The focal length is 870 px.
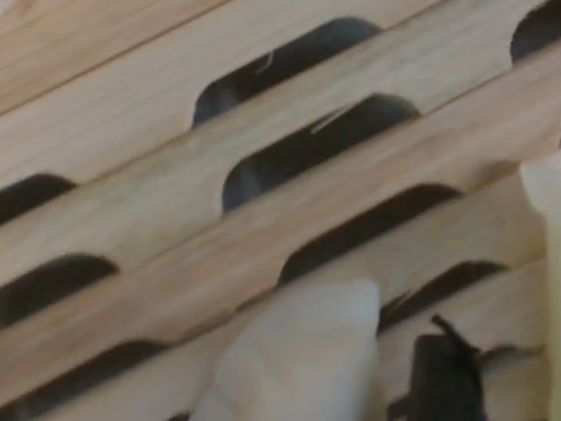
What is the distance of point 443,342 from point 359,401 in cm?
1.7

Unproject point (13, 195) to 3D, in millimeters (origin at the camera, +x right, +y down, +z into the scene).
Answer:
(-39, -2, 128)

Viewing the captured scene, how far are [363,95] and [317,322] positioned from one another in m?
0.035

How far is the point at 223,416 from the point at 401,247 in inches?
1.45

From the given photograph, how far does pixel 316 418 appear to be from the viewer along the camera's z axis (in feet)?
0.394

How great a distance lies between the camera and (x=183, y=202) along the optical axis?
0.131 m

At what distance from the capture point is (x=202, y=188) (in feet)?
0.430

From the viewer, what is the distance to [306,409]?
12.0 cm

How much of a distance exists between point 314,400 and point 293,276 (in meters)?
0.021

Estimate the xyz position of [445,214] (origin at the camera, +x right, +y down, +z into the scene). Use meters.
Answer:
(0.026, 0.001, 0.135)

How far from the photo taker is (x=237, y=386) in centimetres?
12.6

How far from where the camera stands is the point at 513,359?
0.138 m

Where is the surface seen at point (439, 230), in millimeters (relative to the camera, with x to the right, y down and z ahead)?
(25, 3, 135)

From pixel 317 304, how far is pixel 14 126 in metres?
0.050

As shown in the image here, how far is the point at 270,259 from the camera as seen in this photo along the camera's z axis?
5.22 inches

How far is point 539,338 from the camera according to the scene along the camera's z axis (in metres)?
0.138

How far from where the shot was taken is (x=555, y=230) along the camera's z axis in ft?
0.422
